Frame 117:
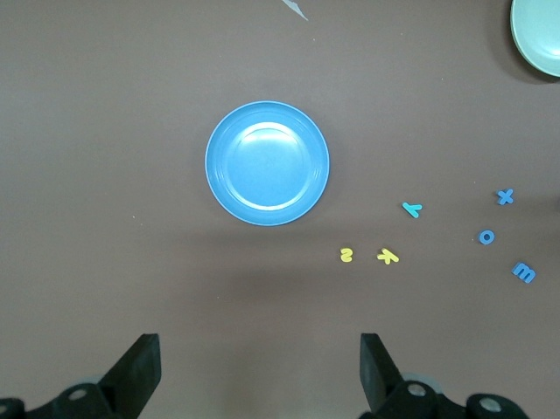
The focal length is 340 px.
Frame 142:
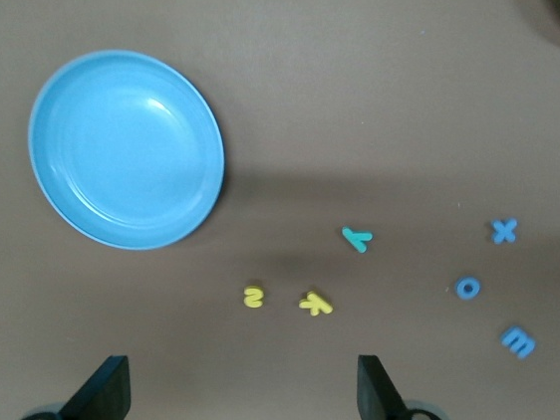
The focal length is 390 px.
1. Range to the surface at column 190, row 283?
44.4 cm
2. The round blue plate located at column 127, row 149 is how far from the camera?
39.8 cm
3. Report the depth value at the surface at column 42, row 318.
45.9 cm
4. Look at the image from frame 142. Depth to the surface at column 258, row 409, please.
48.8 cm
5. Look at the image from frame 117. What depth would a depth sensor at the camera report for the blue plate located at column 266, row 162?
55.6 cm
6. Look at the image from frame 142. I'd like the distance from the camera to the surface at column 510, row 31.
37.3 cm
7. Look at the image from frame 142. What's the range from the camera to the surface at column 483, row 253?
43.0 cm
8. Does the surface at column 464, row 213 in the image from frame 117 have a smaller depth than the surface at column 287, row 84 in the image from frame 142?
no
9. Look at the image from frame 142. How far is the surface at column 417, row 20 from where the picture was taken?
37.1 cm
